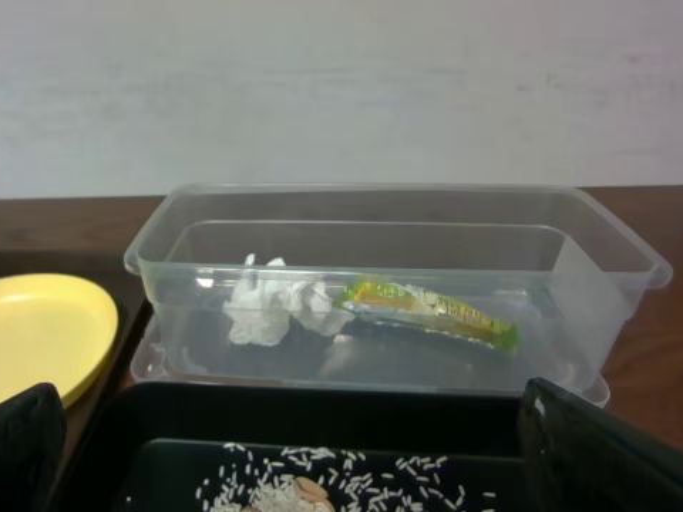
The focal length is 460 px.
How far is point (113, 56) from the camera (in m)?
0.54
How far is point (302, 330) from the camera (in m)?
0.30
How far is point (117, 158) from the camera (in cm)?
59.8
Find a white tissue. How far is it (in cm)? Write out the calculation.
Pixel: (265, 300)
Edge pixels: (224, 308), (332, 308)
Apparent span = 332 − 224 = 108 px
Real span ≈ 6.8 cm
Distance from the camera = focal length × real span / apparent span = 460 × 6.8 / 108 = 29.0 cm
